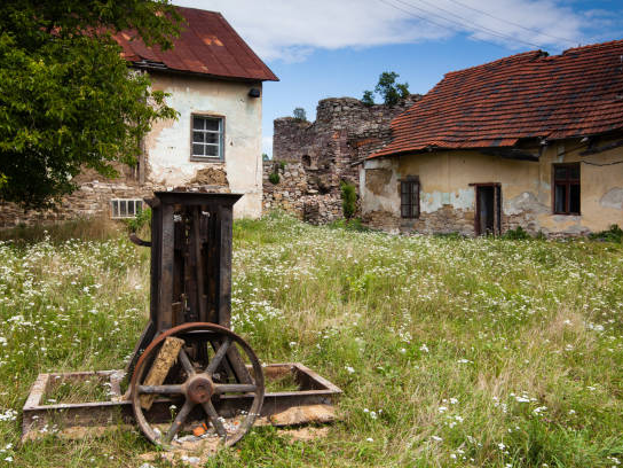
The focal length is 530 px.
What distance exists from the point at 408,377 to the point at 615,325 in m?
3.57

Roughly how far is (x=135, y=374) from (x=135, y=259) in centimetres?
536

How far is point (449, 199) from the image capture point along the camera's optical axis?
53.7ft

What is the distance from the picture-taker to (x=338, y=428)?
3.81 metres

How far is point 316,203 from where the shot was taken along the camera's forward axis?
19.6 meters

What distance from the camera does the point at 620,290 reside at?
765cm

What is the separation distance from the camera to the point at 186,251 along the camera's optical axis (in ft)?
13.0

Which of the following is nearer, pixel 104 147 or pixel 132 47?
pixel 104 147

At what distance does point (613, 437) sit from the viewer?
3.60 metres

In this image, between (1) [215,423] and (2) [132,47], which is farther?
(2) [132,47]

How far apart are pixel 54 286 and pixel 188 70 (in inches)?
378

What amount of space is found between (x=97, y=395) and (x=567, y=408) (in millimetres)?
3633

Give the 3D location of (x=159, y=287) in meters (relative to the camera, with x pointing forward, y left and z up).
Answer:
(3.81, 1.09, -0.38)

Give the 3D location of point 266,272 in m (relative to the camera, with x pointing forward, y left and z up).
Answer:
(7.43, 0.63, -0.54)

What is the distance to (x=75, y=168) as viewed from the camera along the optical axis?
413 inches

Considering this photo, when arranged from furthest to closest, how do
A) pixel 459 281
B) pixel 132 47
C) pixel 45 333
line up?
pixel 132 47
pixel 459 281
pixel 45 333

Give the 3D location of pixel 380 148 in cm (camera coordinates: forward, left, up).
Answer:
(1879, -248, 305)

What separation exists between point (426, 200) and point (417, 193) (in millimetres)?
575

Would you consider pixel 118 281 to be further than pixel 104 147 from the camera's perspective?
No

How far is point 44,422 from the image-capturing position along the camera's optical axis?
334 centimetres

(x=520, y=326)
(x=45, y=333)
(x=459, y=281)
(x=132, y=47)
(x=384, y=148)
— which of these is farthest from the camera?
(x=384, y=148)

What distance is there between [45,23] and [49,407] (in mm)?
7855

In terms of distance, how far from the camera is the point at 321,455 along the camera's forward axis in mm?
3374
